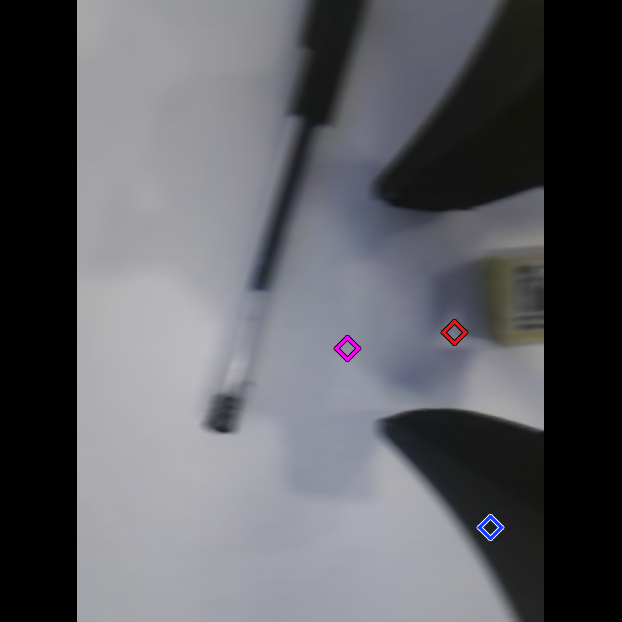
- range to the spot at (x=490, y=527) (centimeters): 7.3
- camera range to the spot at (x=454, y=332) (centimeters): 12.9
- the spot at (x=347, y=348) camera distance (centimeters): 13.1
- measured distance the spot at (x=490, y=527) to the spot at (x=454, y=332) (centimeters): 6.4
